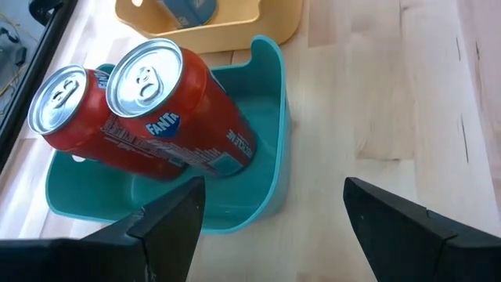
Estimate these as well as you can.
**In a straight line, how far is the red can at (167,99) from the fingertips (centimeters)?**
approx 7.6 cm

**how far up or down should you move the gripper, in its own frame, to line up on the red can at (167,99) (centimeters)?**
3.1 cm up.

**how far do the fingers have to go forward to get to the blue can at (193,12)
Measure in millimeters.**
244 mm.

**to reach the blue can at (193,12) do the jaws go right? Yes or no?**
No.

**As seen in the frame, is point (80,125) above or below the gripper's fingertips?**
Above.

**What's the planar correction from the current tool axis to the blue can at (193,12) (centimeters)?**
8.2 cm left, then 10.1 cm up.

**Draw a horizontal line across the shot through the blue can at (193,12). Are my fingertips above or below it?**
Below.

